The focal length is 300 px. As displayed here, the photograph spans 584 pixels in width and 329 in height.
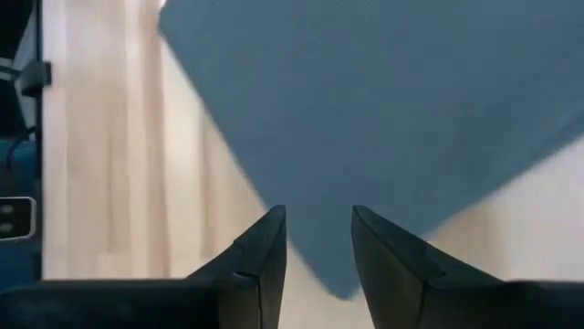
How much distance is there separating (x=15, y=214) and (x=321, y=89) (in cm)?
34.2

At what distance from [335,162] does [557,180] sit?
0.117 metres

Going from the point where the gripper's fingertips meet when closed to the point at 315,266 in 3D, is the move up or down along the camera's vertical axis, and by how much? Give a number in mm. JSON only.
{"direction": "down", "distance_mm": 48}

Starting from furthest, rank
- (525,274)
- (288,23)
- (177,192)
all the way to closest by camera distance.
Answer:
(177,192), (288,23), (525,274)

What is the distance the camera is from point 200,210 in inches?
9.45

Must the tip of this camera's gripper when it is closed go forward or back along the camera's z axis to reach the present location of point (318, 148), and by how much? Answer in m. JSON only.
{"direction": "forward", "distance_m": 0.093}

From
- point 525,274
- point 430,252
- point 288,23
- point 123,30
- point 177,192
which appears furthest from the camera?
point 123,30

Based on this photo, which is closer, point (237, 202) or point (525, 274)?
point (525, 274)

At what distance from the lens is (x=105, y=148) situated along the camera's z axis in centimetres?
29.3

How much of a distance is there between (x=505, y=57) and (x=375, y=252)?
14.9 centimetres

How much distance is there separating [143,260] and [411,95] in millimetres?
255

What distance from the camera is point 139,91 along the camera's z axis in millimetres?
278

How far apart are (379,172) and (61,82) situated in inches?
14.13

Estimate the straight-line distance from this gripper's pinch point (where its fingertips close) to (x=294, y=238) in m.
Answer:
0.101

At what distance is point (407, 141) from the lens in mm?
179

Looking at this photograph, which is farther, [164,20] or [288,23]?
[164,20]

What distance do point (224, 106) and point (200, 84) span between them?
0.107 feet

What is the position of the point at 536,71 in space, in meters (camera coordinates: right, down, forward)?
(0.130, -0.050, 0.155)

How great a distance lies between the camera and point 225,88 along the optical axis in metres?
0.236

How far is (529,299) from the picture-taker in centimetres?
3.6

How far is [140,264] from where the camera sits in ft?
0.864

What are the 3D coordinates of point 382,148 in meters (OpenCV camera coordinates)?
(0.057, -0.011, 0.185)

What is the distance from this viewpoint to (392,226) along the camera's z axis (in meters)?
0.087

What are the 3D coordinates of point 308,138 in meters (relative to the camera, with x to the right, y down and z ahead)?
(0.012, -0.020, 0.205)

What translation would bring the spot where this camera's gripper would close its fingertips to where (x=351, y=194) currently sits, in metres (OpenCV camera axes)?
(0.028, -0.001, 0.081)

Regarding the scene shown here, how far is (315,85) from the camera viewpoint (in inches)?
8.08
